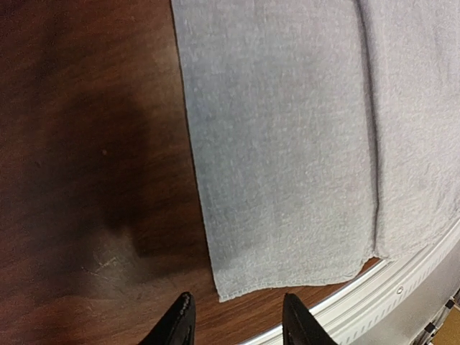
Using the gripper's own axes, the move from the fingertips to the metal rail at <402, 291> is 20.5 centimetres right, 13.3 centimetres down and 9.1 centimetres forward.
